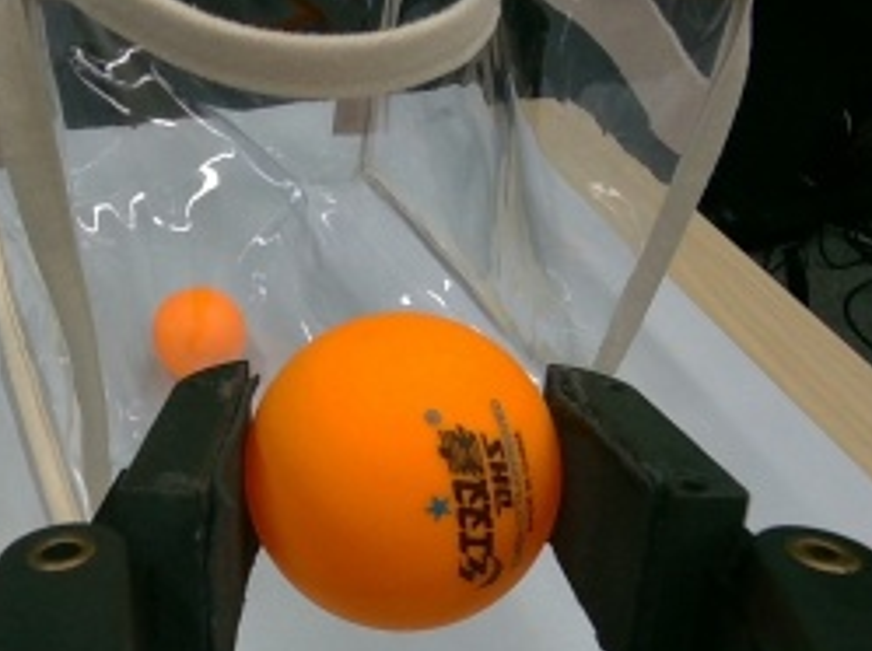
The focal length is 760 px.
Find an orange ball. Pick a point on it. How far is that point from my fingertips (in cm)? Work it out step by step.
Where the fingertips would meet: pixel (394, 425), depth: about 11.2 cm
Orange ball: pixel (197, 337), depth: about 31.3 cm
Ahead = object depth - fingertip depth = 31.3 - 11.2 = 20.1 cm
Right of the fingertips: about -6.5 cm
Down from the fingertips: about -2.4 cm
Distance = sqrt(ahead^2 + right^2 + down^2) = sqrt(20.1^2 + (-6.5)^2 + (-2.4)^2) = 21.3 cm
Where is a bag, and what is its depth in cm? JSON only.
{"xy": [337, 138], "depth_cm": 43.7}
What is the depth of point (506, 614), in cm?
28.6
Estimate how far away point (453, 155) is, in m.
0.482
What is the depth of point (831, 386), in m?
0.418
